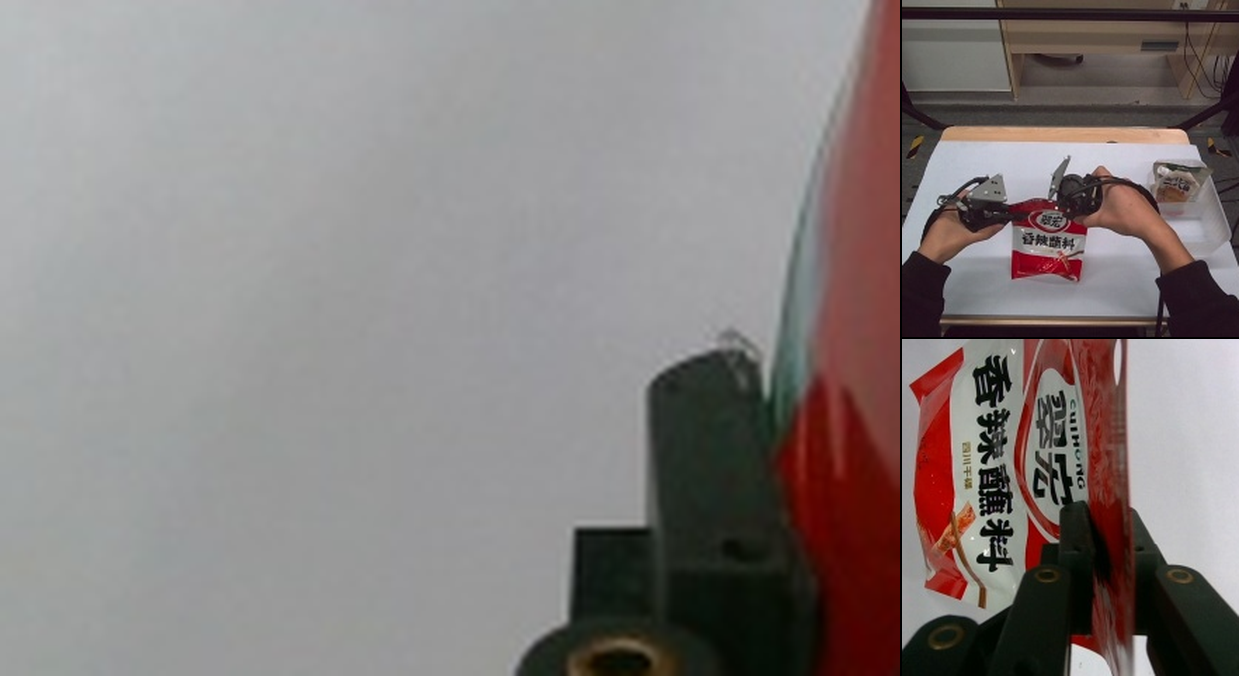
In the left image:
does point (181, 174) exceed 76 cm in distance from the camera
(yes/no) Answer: no
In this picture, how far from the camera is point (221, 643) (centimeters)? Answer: The camera is 26 cm from point (221, 643).
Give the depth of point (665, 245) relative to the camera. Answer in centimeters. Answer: The depth is 29 cm.
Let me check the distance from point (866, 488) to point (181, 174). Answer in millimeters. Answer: Best guess: 270 mm.
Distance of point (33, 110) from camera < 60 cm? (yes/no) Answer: yes
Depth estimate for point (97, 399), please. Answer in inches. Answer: I'd estimate 12 in.
